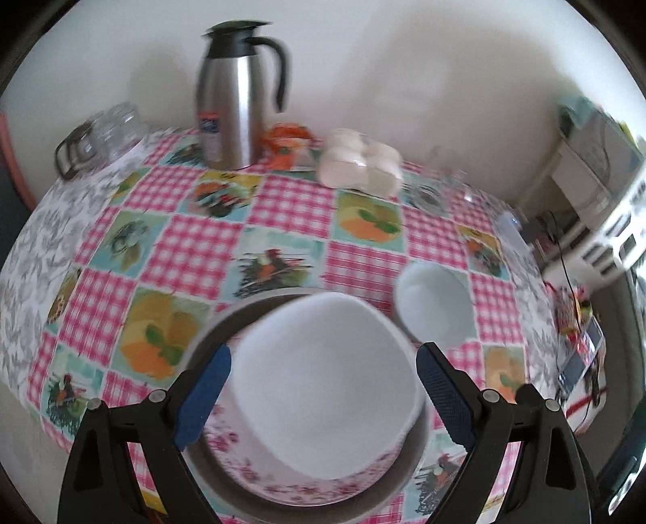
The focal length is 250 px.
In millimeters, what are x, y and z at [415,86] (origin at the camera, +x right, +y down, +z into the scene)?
(202, -412, 388)

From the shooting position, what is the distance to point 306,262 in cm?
32.6

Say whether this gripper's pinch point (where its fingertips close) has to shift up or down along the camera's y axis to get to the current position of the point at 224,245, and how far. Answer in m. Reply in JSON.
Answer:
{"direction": "up", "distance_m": 0.078}

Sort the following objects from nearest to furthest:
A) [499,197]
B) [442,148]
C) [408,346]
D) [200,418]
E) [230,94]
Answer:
1. [200,418]
2. [408,346]
3. [230,94]
4. [442,148]
5. [499,197]

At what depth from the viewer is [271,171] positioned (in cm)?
41.0

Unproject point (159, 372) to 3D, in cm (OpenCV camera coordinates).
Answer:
(-18.0, 10.6, 21.7)

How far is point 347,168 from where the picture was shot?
1.208 ft

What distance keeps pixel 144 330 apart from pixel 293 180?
1.076 ft

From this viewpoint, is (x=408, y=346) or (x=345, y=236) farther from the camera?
(x=345, y=236)

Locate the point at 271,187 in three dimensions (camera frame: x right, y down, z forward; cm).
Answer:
(-8.4, -14.9, 38.5)

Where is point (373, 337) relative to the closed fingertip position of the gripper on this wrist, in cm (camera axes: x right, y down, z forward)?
(3.6, 0.7, 3.3)

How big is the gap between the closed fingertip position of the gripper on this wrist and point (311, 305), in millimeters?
33

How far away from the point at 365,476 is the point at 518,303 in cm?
41.1

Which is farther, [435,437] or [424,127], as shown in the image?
[424,127]

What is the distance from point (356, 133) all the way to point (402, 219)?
0.605 ft

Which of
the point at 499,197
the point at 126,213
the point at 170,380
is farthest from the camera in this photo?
the point at 499,197

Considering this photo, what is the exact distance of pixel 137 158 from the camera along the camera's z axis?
1.272 feet

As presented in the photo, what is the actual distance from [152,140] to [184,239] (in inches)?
14.66

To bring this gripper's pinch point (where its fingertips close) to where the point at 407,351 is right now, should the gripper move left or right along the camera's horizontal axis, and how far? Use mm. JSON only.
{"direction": "right", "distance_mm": 56}

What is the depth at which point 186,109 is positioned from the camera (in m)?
0.441

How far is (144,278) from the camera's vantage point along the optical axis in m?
0.267

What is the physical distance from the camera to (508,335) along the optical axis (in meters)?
0.321

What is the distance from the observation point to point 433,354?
92 millimetres

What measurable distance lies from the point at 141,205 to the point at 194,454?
37.9cm

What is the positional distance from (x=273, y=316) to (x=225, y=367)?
0.171 feet

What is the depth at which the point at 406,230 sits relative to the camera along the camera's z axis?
1.261ft

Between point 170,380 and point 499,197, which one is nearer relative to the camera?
point 170,380
